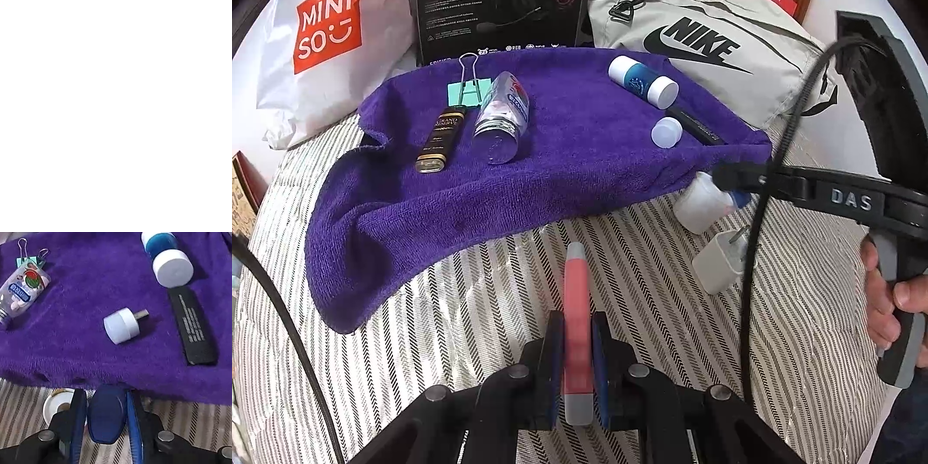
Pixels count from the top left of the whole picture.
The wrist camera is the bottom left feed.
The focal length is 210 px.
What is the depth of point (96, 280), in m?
0.222
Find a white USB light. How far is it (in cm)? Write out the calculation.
Pixel: (122, 324)
Edge pixels: (106, 333), (148, 313)
Size in pixels = sqrt((148 - 106)^2 + (333 - 313)^2) = 47 px
Physical size ≈ 3.7 cm
Distance = focal length * physical size / size in pixels = 210 * 3.7 / 47 = 16.5 cm
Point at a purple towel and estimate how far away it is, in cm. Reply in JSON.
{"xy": [95, 280], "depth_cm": 22.2}
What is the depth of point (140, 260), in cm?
22.4
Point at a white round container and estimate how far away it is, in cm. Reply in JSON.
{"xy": [58, 403], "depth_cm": 13.5}
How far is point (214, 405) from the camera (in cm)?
12.8
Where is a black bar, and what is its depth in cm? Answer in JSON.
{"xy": [196, 328], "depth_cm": 14.8}
